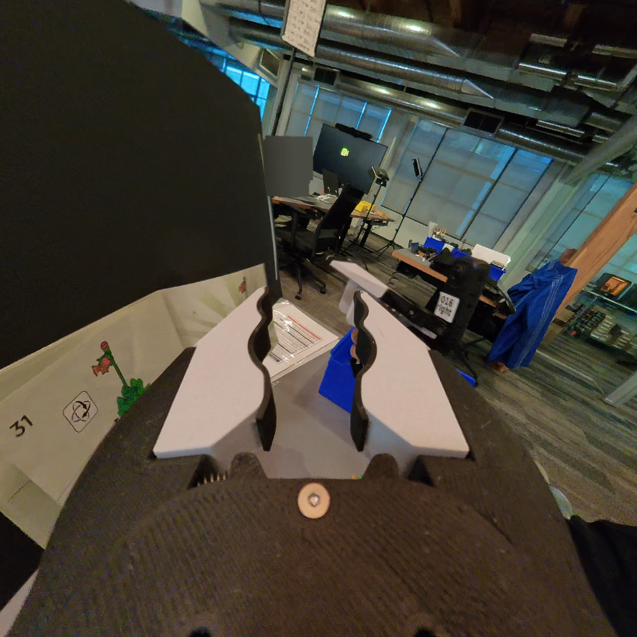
The point at (624,424) appears at a camera distance of 259.5 cm.
The point at (8,502) sits 12.7 cm from the camera.
As the crow flies, the point at (303,312) to the point at (165,425) is 72.0 cm.
The point at (165,425) lies at roughly 6.8 cm from the camera.
